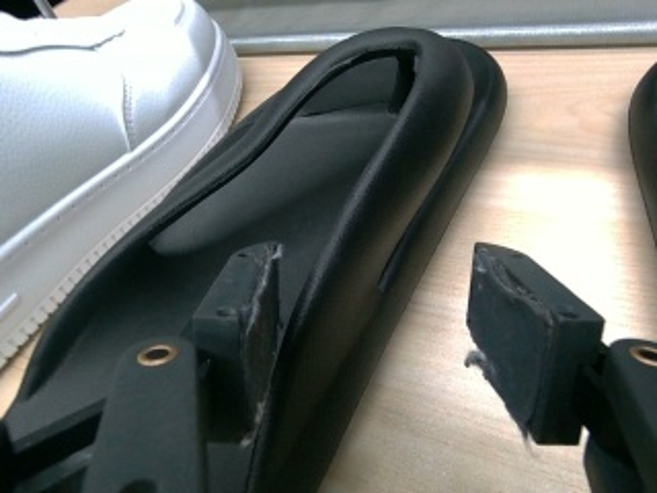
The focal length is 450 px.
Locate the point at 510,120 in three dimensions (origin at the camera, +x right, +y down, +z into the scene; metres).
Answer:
(0.083, -0.058, 0.202)

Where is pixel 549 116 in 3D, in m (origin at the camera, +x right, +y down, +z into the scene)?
(0.099, -0.059, 0.198)

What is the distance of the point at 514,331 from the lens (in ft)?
0.256

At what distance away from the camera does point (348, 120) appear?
0.715 feet

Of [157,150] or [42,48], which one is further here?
[157,150]

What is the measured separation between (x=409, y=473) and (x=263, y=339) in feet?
0.211

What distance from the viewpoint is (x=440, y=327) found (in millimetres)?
142

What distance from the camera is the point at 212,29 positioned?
0.259 m

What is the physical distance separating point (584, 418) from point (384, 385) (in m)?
0.071

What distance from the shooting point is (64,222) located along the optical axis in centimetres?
18.0

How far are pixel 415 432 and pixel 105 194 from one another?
15.7 centimetres

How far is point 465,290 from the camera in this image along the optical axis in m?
0.149

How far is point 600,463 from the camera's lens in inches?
2.54

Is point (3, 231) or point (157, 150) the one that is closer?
point (3, 231)

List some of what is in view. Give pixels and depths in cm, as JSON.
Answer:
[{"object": "sneaker", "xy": [33, 134], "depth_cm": 16.5}]

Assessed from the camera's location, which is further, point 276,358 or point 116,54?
point 116,54

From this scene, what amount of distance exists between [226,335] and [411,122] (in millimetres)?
87

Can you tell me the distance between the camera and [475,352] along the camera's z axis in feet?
0.433
